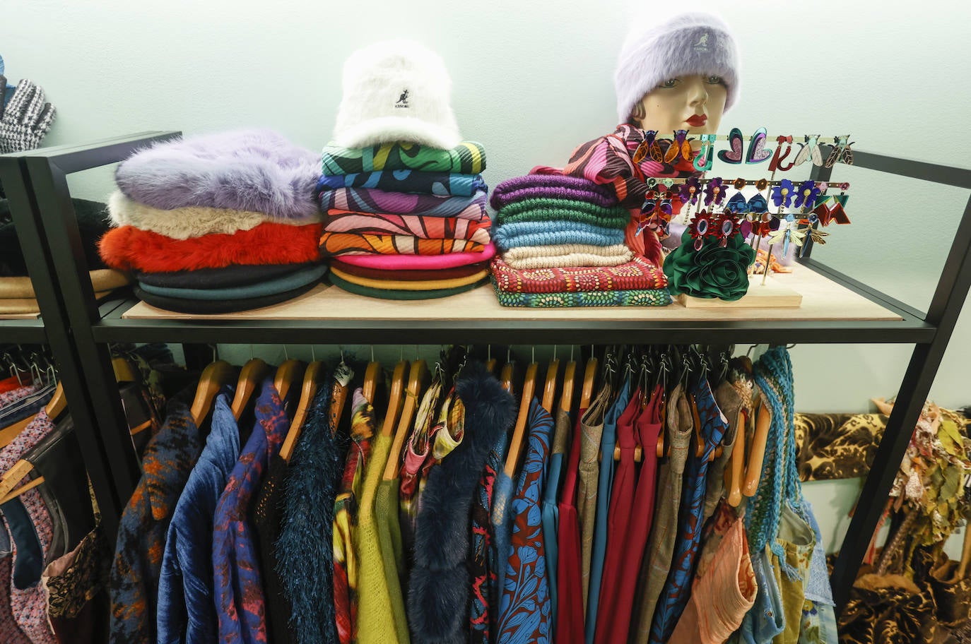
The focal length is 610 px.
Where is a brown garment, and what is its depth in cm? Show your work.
Position in the image: (591, 477)
Edges: (584, 609), (604, 384)
Apparent size = sqrt((604 - 584)**2 + (609 - 384)**2) = 226 px
Physical size ~ 41.3 cm
Depth = focal length * physical size / apparent size = 610 * 41.3 / 226 = 111.5 cm
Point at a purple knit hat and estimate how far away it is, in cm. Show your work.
Position in the image: (550, 190)
Edges: (492, 190), (615, 195)
Apparent size = sqrt((615 - 492)**2 + (195 - 190)**2) = 123 px
Physical size ~ 22.4 cm
Depth = focal length * physical size / apparent size = 610 * 22.4 / 123 = 111.1 cm
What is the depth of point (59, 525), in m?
1.090
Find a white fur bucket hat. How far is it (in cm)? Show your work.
Position in the image: (396, 97)
Edges: (344, 93), (449, 102)
Apparent size = sqrt((449 - 344)**2 + (102 - 93)**2) = 105 px
Physical size ~ 19.2 cm
Depth = focal length * physical size / apparent size = 610 * 19.2 / 105 = 111.5 cm
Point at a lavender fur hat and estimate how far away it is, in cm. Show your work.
Position in the image: (674, 57)
Edges: (614, 75), (734, 39)
Apparent size = sqrt((734 - 614)**2 + (75 - 39)**2) = 125 px
Physical size ~ 22.7 cm
Depth = focal length * physical size / apparent size = 610 * 22.7 / 125 = 110.8 cm
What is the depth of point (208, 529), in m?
1.059
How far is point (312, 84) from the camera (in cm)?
126.6
